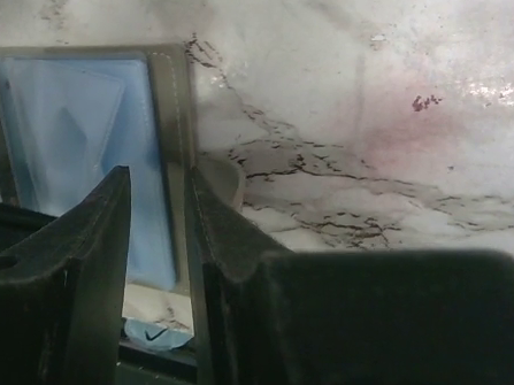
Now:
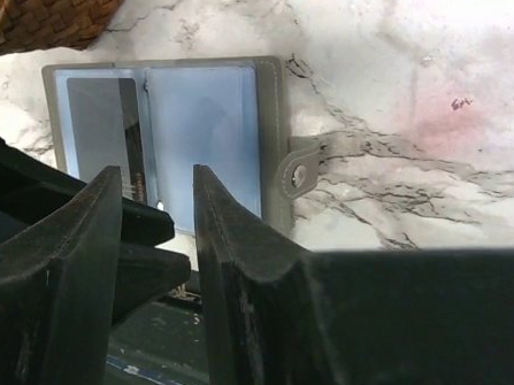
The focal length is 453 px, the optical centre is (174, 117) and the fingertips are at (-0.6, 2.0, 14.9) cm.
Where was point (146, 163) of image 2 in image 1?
[20, 185]
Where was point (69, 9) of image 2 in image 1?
out of view
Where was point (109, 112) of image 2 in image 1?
out of view
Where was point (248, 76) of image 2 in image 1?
[139, 72]
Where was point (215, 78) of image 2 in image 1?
[97, 74]
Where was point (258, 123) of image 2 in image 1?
[156, 134]
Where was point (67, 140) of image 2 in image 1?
out of view
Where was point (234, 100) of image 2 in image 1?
[123, 103]
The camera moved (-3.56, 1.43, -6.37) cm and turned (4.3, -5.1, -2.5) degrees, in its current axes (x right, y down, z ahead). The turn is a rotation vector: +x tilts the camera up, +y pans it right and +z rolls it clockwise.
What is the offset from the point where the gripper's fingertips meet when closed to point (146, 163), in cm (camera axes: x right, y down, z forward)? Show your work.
Same point in image 1: (20, 185)
Lens distortion: small
With the camera's turn undone = (20, 185) rotated by (-4.3, 5.1, 2.5) degrees = (59, 212)
Disparity in x = 59 − 146 = -87 px
Pixels from centre = 59 − 174 = -115 px
Depth = (focal length × move right − pixels from centre × move ahead) / disparity = (453 × (-3.56) − (-115) × (-6.37)) / (-87) = (-1612.68 − 732.55) / (-87) = -2345.23 / (-87) = 27.0 cm
Right of the camera = (x − centre x) × depth / focal length = (146 − 174) × 27.0 / 453 = -1.7 cm
Down from the camera = (y − centre y) × depth / focal length = (163 − 117) × 27.0 / 453 = 2.7 cm
Offset = (right, down, depth) − fingertips = (-1.7, 2.7, 27.0) − (-0.6, 2.0, 14.9) = (-1.1, 0.7, 12.1) cm
Would the fingertips close on that exact spot? no
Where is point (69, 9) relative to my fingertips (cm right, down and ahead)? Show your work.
Same point in image 1: out of view, so can't triangulate
Estimated depth ≈ 22.7 cm
Right of the camera = (x − centre x) × depth / focal length = (69 − 174) × 22.7 / 453 = -5.3 cm
Down from the camera = (y − centre y) × depth / focal length = (9 − 117) × 22.7 / 453 = -5.4 cm
Offset = (right, down, depth) − fingertips = (-5.3, -5.4, 22.7) − (-0.6, 2.0, 14.9) = (-4.7, -7.4, 7.8) cm
Would the fingertips close on that exact spot? no
